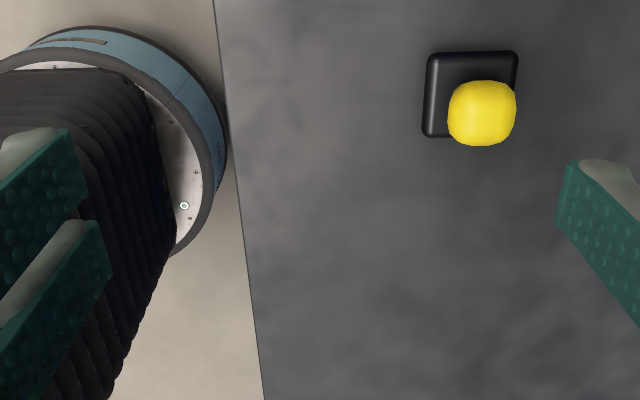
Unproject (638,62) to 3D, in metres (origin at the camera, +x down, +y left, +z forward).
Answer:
(-0.078, -0.181, 0.290)

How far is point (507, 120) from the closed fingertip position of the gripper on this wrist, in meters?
0.16

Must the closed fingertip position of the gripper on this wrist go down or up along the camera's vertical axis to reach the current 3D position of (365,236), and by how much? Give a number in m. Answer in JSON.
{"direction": "down", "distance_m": 0.026}

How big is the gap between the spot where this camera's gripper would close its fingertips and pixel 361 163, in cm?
19.3

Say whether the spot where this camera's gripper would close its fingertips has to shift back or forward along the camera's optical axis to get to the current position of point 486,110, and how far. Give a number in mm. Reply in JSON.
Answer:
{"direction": "forward", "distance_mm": 118}

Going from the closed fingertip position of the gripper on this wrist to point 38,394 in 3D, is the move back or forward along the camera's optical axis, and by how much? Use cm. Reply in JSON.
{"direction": "back", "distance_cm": 2.5}

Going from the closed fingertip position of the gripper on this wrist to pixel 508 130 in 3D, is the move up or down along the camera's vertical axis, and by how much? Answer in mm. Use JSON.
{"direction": "up", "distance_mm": 35}

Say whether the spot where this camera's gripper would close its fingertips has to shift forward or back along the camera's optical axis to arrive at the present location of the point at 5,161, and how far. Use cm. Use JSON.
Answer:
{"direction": "back", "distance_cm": 2.8}

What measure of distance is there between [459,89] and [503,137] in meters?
0.03

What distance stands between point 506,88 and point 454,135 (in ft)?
0.11

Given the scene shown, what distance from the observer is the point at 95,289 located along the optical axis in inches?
5.21

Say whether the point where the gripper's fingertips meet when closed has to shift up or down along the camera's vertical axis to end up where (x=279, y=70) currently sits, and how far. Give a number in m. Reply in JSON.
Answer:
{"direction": "up", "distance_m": 0.074}

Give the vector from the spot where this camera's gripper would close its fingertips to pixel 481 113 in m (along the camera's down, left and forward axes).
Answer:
(-0.042, -0.078, 0.118)

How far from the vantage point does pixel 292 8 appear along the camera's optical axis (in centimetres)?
27.5

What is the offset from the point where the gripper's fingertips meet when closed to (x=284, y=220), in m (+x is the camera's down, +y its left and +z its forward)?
(0.014, 0.025, 0.212)

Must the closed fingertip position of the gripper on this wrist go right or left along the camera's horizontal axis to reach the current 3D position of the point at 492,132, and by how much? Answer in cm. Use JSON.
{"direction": "right", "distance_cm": 8.5}

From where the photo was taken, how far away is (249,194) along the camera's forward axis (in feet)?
1.10

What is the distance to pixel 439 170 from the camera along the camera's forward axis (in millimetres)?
326

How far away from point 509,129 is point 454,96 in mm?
33

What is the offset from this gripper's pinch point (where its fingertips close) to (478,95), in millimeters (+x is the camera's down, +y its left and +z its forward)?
(-51, -76, 118)
